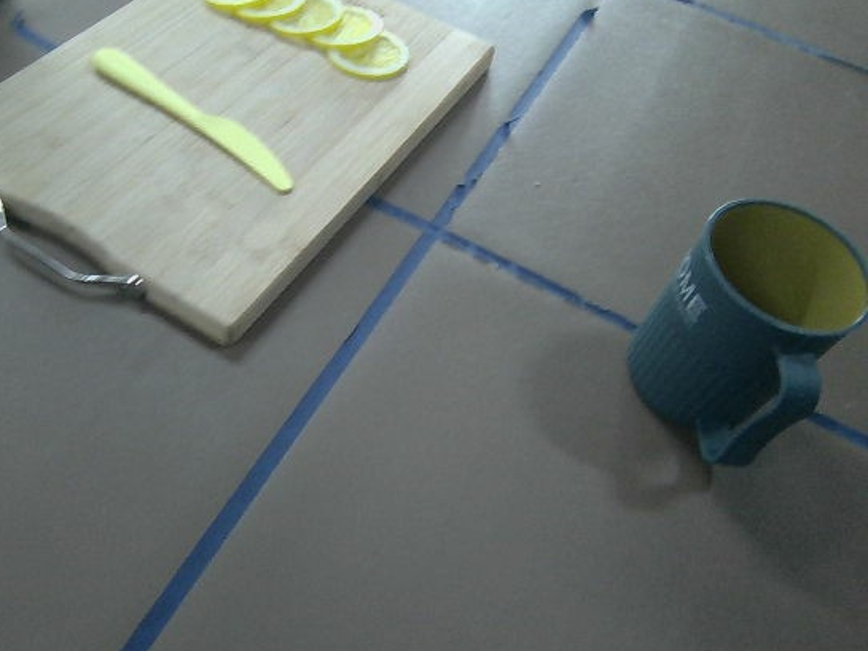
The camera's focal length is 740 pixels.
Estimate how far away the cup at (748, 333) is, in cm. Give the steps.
Real size: about 12.1 cm
Edge pixels: (689, 426), (821, 221)
Apparent size = sqrt((821 - 689)^2 + (426 - 221)^2) = 244 px
Depth = focal length * real size / apparent size = 740 * 12.1 / 244 = 36.7 cm
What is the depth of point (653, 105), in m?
0.572
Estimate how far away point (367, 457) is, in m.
0.371
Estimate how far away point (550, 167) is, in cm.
51.6
